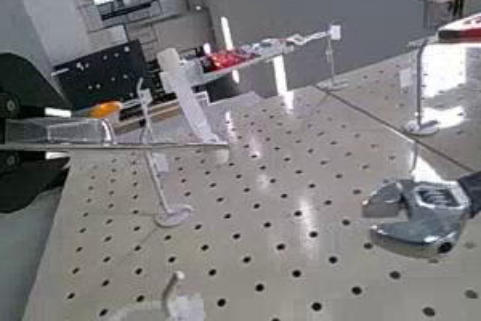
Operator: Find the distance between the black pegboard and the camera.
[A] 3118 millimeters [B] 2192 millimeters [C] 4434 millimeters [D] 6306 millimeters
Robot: [C] 4434 millimeters
